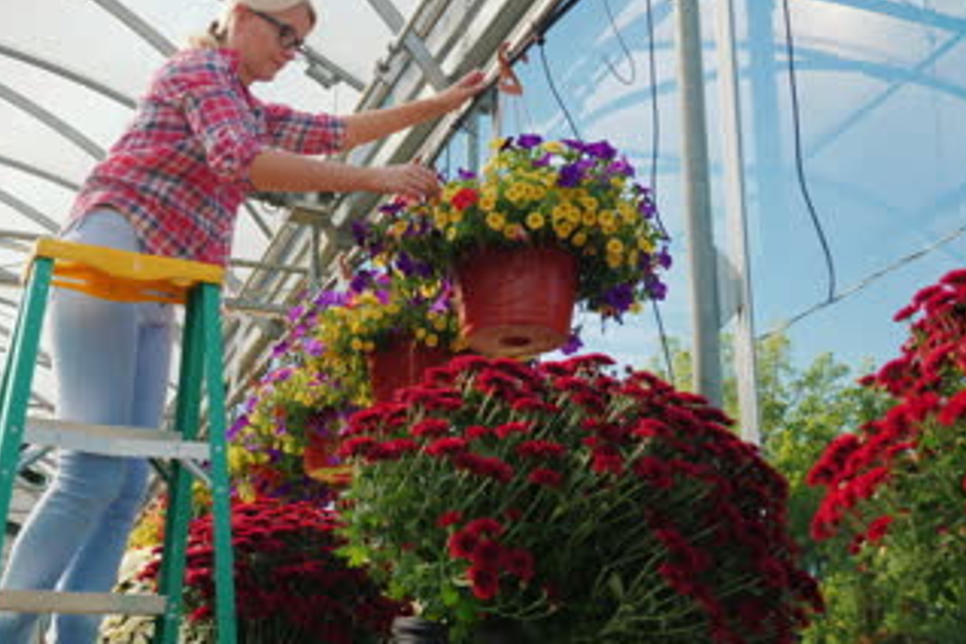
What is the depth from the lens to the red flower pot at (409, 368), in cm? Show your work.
Edge pixels: (372, 397), (452, 351)
Real size across the line of sight ~ 24.6 cm
Apparent size = sqrt((452 - 372)**2 + (397 - 351)**2) = 92 px
Focal length ~ 1210 px
Distance = focal length * real size / apparent size = 1210 * 24.6 / 92 = 323.5 cm
